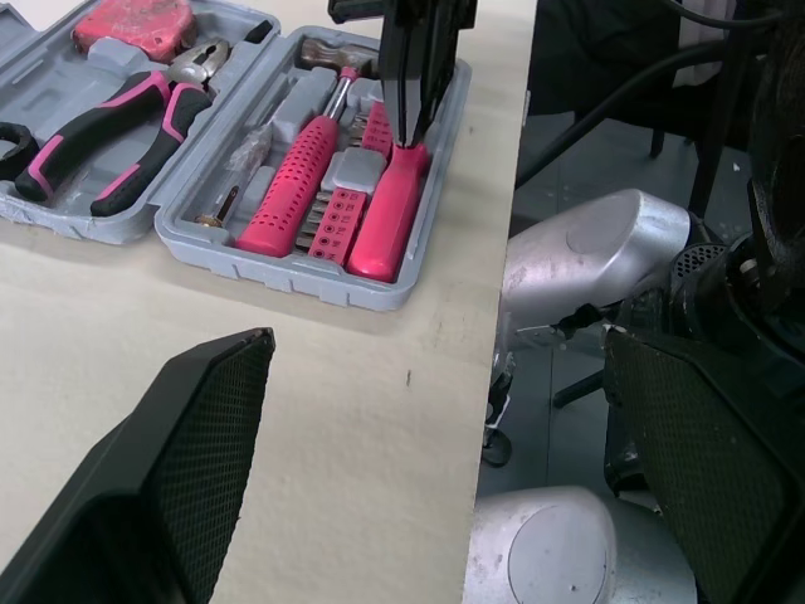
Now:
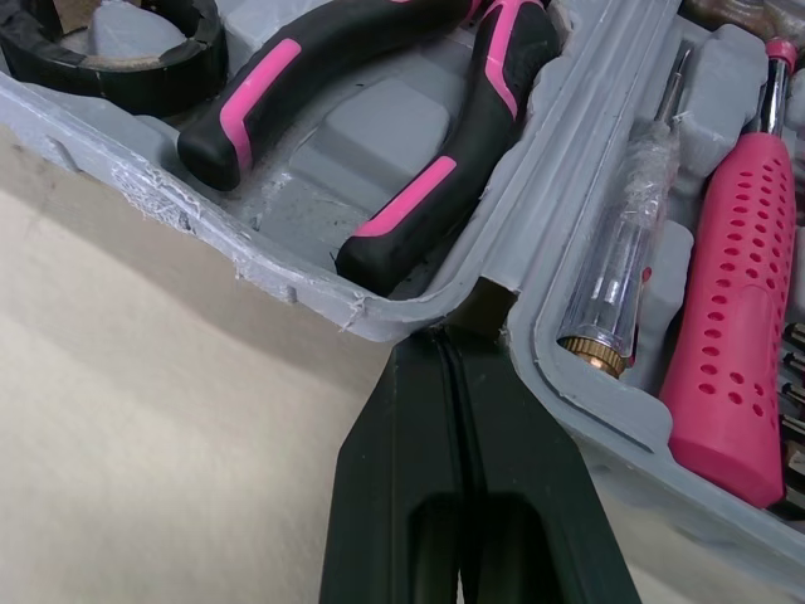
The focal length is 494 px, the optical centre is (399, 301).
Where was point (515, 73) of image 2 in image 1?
[179, 122]
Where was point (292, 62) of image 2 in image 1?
[59, 144]
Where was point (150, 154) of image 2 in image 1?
[3, 191]
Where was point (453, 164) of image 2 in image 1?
[138, 166]
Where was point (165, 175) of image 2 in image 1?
[10, 197]
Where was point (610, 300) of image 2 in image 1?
[217, 202]
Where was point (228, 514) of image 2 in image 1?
[61, 316]
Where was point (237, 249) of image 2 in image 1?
[43, 216]
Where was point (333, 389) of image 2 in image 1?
[105, 268]
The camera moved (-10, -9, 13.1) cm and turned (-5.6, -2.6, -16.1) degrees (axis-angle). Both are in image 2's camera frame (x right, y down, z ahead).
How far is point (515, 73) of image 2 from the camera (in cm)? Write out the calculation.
Same point in image 1: (179, 122)
Lens distortion: small
With the camera's turn undone = (179, 122) rotated by (5.6, 2.6, 16.1) degrees = (262, 16)
Disparity in x = 262 - 515 = -253 px
Pixels from centre = 262 - 399 = -137 px
Depth = (focal length * move right - pixels from centre * move ahead) / disparity = (494 * (-10) - (-137) * 13.1) / (-253) = (-4940 - (-1794.7)) / (-253) = -3145.3 / (-253) = 12.4 cm
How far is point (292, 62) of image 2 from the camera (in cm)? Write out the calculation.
Same point in image 1: (59, 144)
Lens distortion: small
With the camera's turn undone = (59, 144) rotated by (5.6, 2.6, 16.1) degrees = (140, 7)
Disparity in x = 140 - 292 = -152 px
Pixels from centre = 140 - 399 = -259 px
Depth = (focal length * move right - pixels from centre * move ahead) / disparity = (494 * (-10) - (-259) * 13.1) / (-152) = (-4940 - (-3392.9)) / (-152) = -1547.1 / (-152) = 10.2 cm
